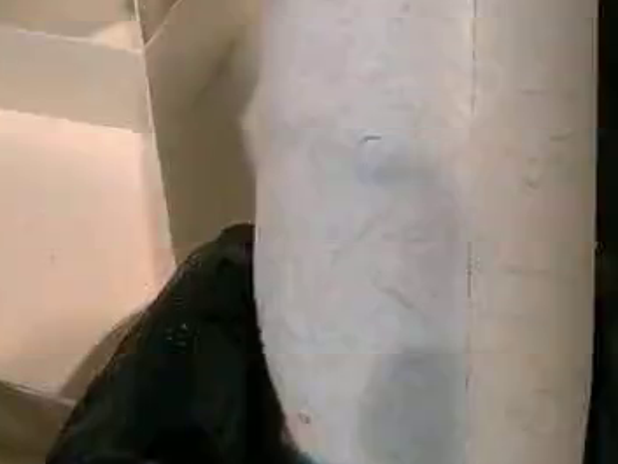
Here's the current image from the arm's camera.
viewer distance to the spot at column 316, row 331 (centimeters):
7.4
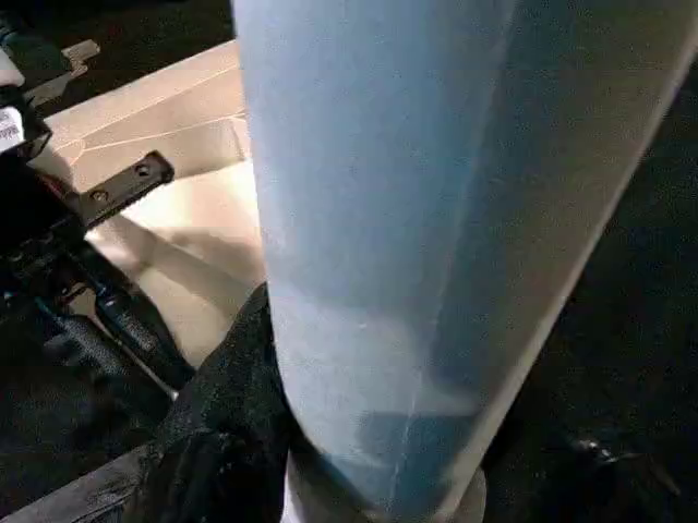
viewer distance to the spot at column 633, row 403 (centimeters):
18.8
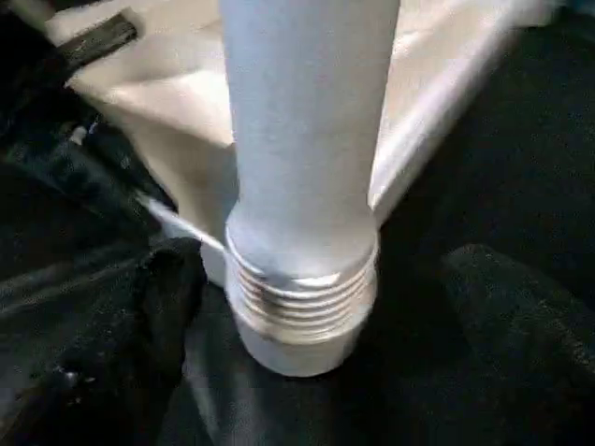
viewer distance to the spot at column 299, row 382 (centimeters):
15.3
